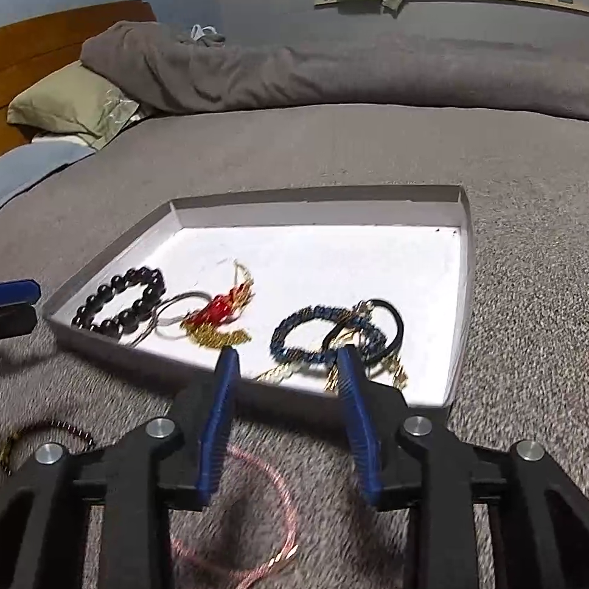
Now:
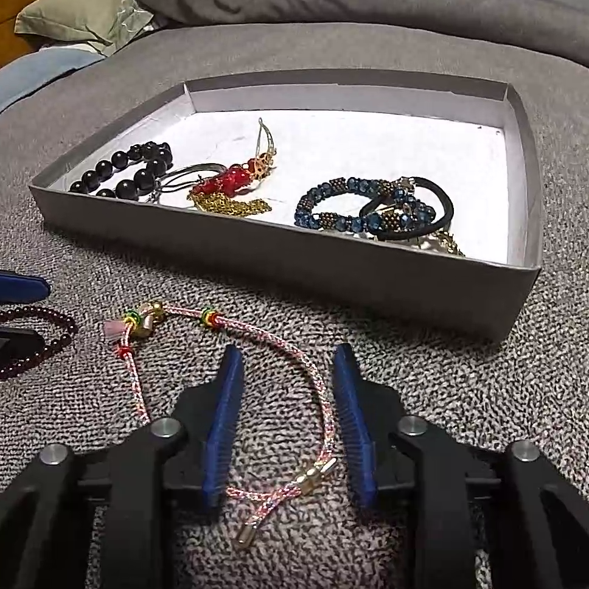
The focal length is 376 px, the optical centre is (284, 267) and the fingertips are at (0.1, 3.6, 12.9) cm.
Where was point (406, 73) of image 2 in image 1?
[367, 188]
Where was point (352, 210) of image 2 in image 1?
[316, 339]
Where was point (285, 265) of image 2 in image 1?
[258, 399]
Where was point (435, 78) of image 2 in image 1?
[394, 189]
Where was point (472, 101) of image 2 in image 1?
[429, 206]
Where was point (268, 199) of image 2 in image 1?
[248, 328]
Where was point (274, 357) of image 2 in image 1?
[252, 468]
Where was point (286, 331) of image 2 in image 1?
[262, 448]
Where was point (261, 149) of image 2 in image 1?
[239, 282]
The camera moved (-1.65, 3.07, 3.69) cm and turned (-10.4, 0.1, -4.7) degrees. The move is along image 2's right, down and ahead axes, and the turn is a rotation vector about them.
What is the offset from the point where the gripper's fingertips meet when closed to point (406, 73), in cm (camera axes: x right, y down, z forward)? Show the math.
Match in image 1: (367, 188)
Lens distortion: too large to triangulate
Depth by eye: about 23.5 cm
Right of the camera: about 8.8 cm
Down from the camera: about -14.0 cm
From the fingertips = (right, down, depth) - fingertips = (8.8, -14.0, 23.5) - (0.1, 3.6, 12.9) = (8.7, -17.6, 10.6) cm
Between the fingers? no
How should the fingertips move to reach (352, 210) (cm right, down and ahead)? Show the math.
Match in image 1: (316, 339)
Lens distortion: small
Without the rotation = (316, 339) rotated by (10.4, -0.1, 4.7) degrees = (312, 272)
Parallax in y = 272 - 210 = 62 px
Pixels from centre = 272 - 267 = 5 px
Depth = (focal length * move down - pixels from centre * move ahead) / parallax = (376 * 3.07 - 5 * 3.69) / 62 = (1154.32 - 18.45) / 62 = 1135.87 / 62 = 18.3 cm
Right of the camera = (x - centre x) * depth / focal length = (352 - 284) * 18.3 / 376 = 3.3 cm
Down from the camera = (y - centre y) * depth / focal length = (210 - 267) * 18.3 / 376 = -2.8 cm
From the fingertips = (right, down, depth) - fingertips = (3.3, -2.8, 18.3) - (0.1, 3.6, 12.9) = (3.2, -6.4, 5.4) cm
Between the fingers? no
